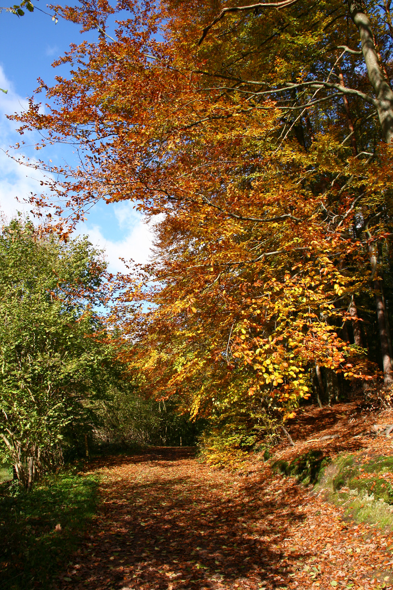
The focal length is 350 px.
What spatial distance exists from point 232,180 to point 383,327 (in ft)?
20.9

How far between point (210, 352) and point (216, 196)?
3922 millimetres

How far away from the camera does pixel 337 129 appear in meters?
11.1

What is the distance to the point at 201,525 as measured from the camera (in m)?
6.38

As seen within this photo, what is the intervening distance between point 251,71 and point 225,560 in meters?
10.3

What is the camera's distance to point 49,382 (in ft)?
33.0

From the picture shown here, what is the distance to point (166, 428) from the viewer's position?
26688 mm

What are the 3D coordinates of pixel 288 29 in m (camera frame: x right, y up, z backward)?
(2.19, 6.32, -8.26)

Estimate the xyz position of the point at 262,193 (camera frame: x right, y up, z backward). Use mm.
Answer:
(1450, 2232, -7648)

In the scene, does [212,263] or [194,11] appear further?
[194,11]

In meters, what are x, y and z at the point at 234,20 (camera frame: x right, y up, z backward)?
(0.91, 6.58, -8.33)

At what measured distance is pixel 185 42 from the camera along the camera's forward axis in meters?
8.08

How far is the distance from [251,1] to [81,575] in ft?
39.1

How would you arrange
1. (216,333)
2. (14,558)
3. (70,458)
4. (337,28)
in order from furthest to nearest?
(70,458), (337,28), (216,333), (14,558)

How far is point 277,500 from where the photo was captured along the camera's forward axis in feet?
23.5

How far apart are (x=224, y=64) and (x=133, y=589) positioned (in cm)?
1057

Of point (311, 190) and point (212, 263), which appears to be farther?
point (311, 190)

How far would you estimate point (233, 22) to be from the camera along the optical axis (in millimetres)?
8477

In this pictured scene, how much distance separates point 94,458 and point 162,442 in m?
11.1

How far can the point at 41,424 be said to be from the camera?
31.7ft

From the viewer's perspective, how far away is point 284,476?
8078 millimetres

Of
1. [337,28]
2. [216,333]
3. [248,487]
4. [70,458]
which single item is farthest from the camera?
[70,458]

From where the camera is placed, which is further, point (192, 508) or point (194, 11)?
point (194, 11)
